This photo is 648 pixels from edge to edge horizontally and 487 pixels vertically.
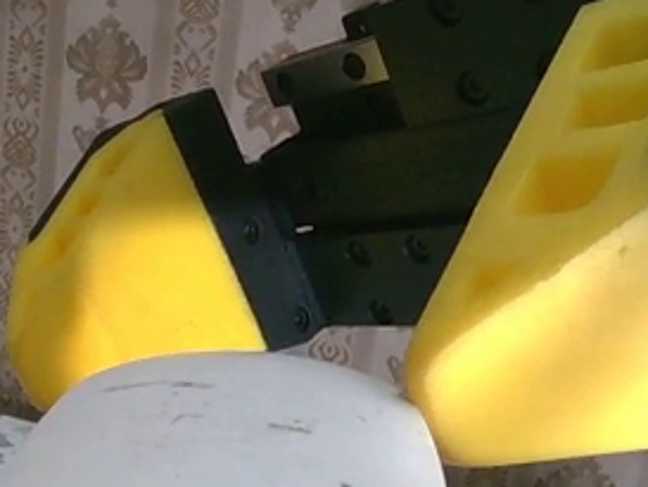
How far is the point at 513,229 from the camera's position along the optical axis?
0.106 m

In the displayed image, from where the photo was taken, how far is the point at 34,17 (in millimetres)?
726

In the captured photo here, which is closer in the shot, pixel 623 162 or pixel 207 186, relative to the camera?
pixel 623 162

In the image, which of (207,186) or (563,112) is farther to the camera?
(207,186)

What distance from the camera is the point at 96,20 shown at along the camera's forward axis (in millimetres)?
719

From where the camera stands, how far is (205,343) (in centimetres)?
19.5

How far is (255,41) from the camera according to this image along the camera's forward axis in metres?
0.703

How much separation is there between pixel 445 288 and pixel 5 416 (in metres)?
0.709

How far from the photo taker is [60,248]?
0.178m

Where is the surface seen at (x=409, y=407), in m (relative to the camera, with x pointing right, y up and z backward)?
(0.009, -0.017, -0.096)

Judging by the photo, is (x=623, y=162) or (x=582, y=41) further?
(x=582, y=41)

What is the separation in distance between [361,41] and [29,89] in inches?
23.86

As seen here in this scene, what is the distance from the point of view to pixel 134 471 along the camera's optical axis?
0.076m

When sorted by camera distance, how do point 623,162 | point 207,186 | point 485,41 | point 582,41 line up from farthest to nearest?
point 207,186 > point 485,41 > point 582,41 > point 623,162

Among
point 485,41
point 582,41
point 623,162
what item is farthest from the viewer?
point 485,41

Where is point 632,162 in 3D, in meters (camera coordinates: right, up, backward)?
(0.032, 0.008, -0.103)

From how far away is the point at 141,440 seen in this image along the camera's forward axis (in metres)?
0.081

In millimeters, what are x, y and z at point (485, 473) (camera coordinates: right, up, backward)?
(126, -183, -740)

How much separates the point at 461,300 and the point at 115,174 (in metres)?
0.104

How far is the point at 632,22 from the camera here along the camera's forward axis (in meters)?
0.122

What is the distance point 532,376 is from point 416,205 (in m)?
0.097
